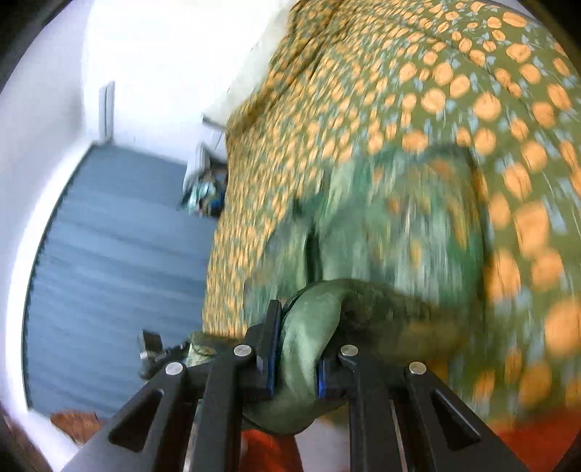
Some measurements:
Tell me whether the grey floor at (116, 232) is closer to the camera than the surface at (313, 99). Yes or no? No
